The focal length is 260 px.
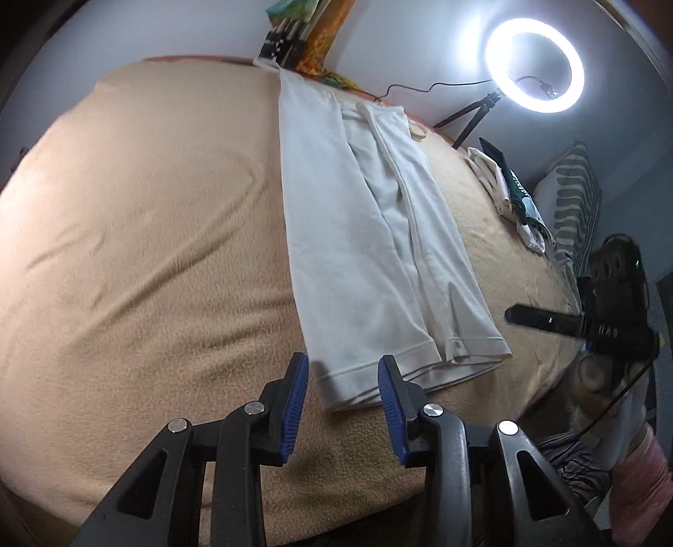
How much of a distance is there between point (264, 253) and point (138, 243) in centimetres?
8.4

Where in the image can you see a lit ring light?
(534, 65)

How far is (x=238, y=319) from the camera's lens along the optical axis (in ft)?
0.436

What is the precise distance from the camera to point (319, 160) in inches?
8.48

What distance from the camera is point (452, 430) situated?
0.211 feet

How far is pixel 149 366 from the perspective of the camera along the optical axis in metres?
0.100

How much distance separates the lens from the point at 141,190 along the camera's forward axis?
0.439 ft

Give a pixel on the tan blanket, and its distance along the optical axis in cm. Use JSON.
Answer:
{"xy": [147, 252], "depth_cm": 12.2}

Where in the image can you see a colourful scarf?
(324,41)

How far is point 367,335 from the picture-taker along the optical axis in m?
0.151

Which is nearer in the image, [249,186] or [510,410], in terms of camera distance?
[249,186]

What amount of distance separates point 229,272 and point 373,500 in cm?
16.2

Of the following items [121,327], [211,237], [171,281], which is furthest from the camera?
[211,237]

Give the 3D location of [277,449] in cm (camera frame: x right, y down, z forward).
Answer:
(-1.7, 4.4, 6.2)

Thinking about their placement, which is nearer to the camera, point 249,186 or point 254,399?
point 254,399

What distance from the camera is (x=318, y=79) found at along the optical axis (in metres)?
0.364

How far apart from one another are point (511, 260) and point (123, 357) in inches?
18.70

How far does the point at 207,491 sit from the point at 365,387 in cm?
9.9

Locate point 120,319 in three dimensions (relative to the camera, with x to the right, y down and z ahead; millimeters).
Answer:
(-116, 15, 101)

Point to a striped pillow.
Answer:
(576, 197)

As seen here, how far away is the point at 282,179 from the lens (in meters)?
0.185
